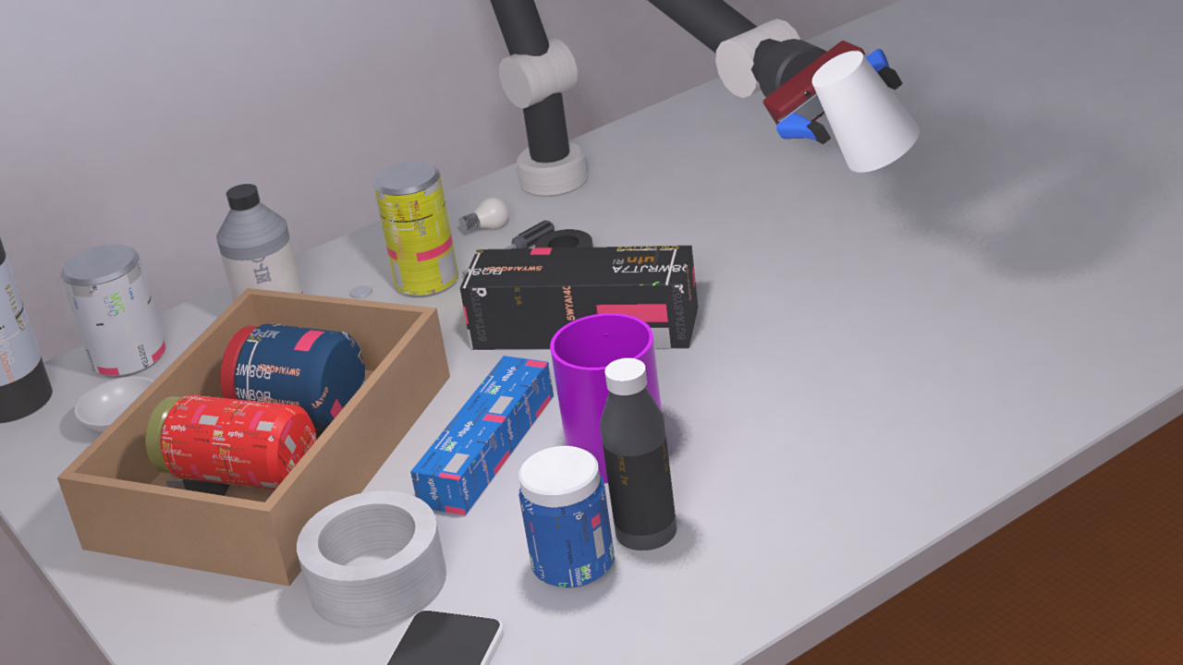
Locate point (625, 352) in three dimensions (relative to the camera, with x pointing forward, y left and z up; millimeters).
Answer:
(1447, -28, -17)

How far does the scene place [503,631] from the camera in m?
1.280

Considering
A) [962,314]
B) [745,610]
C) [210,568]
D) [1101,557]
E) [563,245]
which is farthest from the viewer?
[1101,557]

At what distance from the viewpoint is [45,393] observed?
64.28 inches

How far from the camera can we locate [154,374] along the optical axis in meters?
1.655

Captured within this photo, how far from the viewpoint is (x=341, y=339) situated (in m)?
1.505

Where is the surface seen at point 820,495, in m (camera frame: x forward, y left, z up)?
(1.377, -0.183, -0.130)

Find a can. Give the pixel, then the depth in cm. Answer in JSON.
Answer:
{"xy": [114, 309], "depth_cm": 161.7}

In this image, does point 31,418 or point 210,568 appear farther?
point 31,418

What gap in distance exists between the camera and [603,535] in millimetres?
1302

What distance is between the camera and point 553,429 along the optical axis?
1.499 metres

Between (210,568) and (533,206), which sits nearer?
(210,568)

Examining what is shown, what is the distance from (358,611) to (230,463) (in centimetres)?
18.1

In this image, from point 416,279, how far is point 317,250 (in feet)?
0.575

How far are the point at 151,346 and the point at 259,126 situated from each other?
1.709 ft

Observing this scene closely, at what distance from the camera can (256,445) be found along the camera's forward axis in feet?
4.518

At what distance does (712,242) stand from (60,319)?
81.4cm

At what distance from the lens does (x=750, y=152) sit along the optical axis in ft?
6.245
